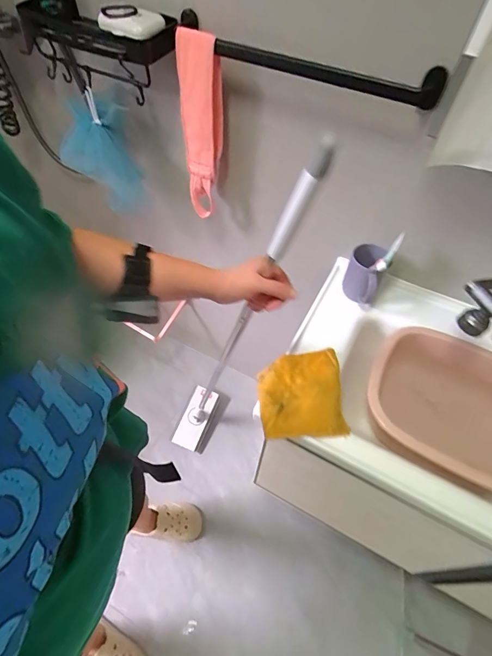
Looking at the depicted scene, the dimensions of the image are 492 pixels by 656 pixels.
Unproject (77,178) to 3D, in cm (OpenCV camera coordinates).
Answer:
(-56.4, -50.2, 119.0)

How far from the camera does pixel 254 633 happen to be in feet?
3.549

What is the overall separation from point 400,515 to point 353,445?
0.750 ft

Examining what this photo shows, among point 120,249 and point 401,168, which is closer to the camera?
point 120,249

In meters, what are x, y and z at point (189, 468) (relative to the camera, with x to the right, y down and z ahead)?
(-0.215, 0.532, 1.344)

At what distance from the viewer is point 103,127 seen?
816 mm

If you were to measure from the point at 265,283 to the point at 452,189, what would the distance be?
38.8 cm

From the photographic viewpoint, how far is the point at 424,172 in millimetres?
613

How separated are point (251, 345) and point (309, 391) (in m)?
0.729

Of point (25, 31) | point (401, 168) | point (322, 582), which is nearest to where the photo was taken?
point (401, 168)

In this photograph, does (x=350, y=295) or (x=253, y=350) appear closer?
(x=350, y=295)

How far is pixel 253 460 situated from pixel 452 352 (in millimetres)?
903

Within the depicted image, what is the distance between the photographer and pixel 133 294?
0.468 m

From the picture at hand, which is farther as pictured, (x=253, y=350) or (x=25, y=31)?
(x=253, y=350)

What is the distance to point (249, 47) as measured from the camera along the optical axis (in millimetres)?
600

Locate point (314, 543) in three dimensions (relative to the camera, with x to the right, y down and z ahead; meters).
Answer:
(0.239, 0.749, 1.233)

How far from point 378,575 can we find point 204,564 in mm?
568

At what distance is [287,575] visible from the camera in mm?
1173

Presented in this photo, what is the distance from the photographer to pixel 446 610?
1.070 metres

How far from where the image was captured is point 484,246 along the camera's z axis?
2.239 ft

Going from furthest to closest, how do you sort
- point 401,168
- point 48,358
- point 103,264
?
point 401,168 → point 103,264 → point 48,358

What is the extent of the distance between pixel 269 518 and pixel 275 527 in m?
0.037

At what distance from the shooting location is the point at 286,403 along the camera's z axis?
0.653 m
